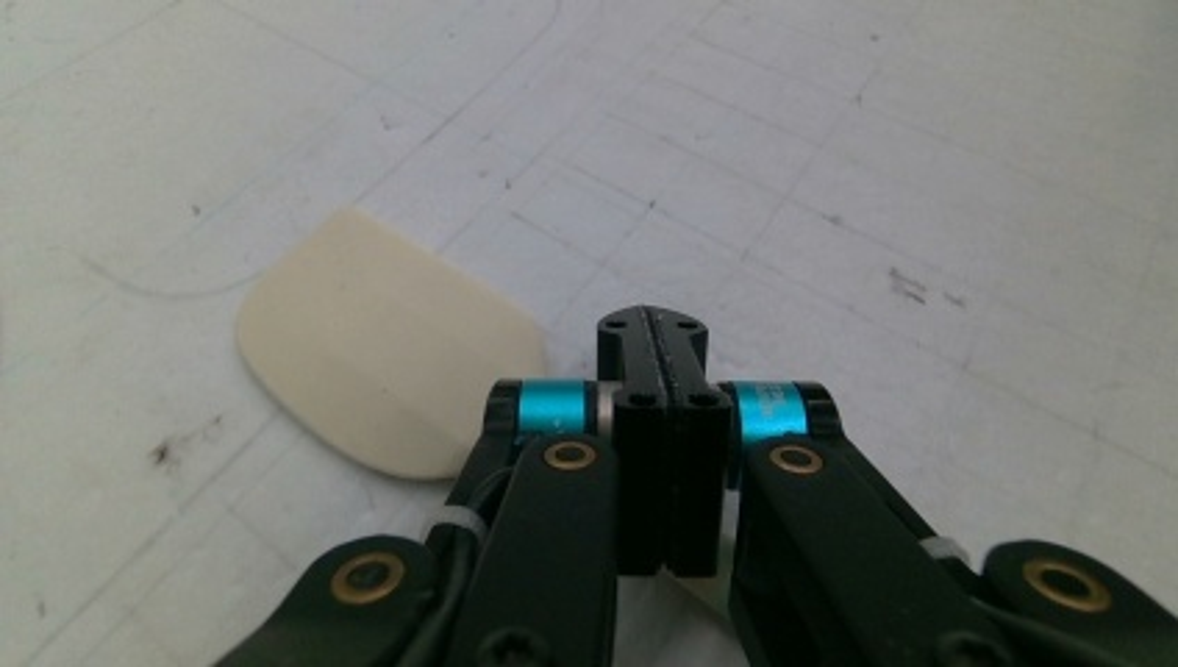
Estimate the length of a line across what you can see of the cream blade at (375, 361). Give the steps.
Physical size ≈ 4.2 cm
Edge pixels: (320, 435), (448, 264)
Size in pixels = √((448 - 320)² + (435 - 264)²) = 214 px
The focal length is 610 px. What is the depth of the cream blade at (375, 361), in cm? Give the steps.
Depth = focal length · physical size / size in pixels = 610 · 4.2 / 214 = 12.0 cm
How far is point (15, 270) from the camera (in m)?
0.129
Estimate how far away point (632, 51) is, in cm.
16.3
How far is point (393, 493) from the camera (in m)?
0.104
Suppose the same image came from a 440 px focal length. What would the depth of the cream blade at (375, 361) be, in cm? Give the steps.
Depth = focal length · physical size / size in pixels = 440 · 4.2 / 214 = 8.6 cm
